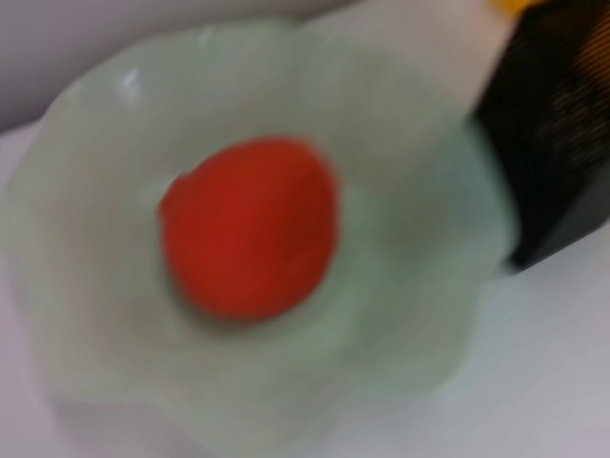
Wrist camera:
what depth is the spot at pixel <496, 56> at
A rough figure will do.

16 in

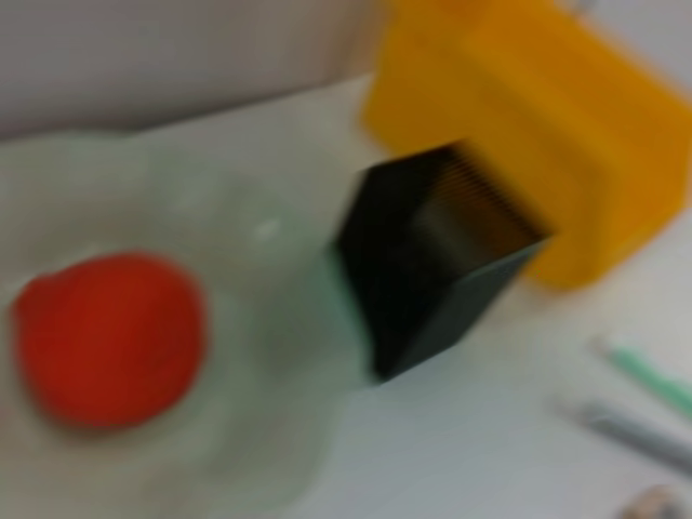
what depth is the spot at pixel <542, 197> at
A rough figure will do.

16 in

